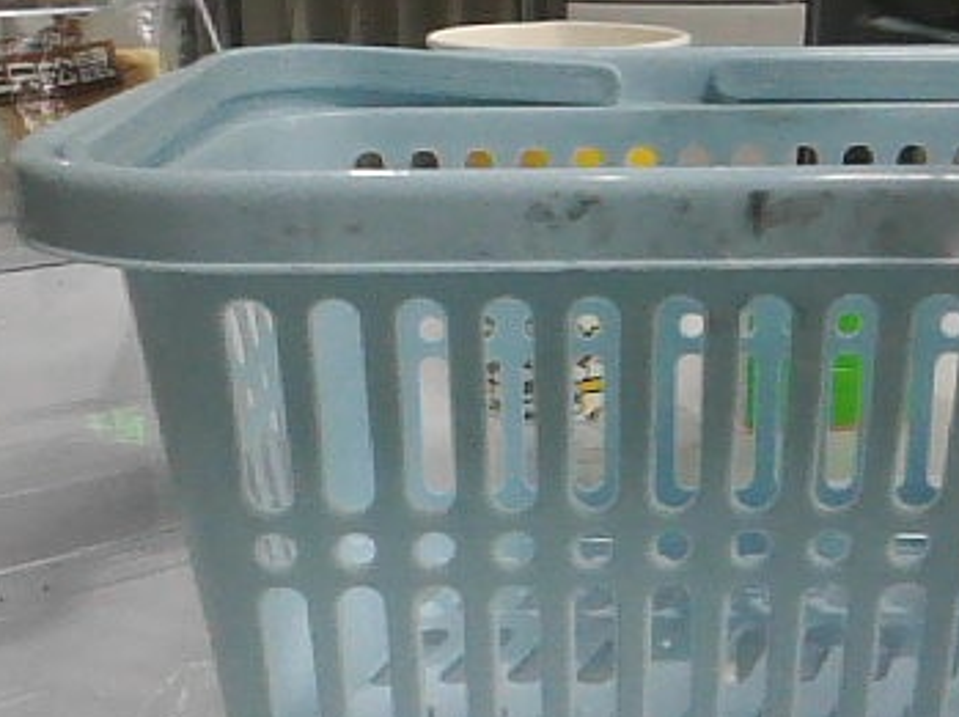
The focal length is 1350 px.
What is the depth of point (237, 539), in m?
0.325
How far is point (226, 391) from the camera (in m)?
0.307
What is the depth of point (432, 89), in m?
0.473
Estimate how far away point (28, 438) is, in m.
0.637
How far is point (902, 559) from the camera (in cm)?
32.6
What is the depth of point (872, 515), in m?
0.320
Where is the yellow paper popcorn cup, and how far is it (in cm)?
(493, 39), 66.7 cm
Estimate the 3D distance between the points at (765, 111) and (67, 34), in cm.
29.7
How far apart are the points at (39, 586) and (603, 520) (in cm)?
27.7
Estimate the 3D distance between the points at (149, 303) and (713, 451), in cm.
13.2
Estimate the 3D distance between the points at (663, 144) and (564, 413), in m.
0.199
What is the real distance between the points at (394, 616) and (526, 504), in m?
0.046
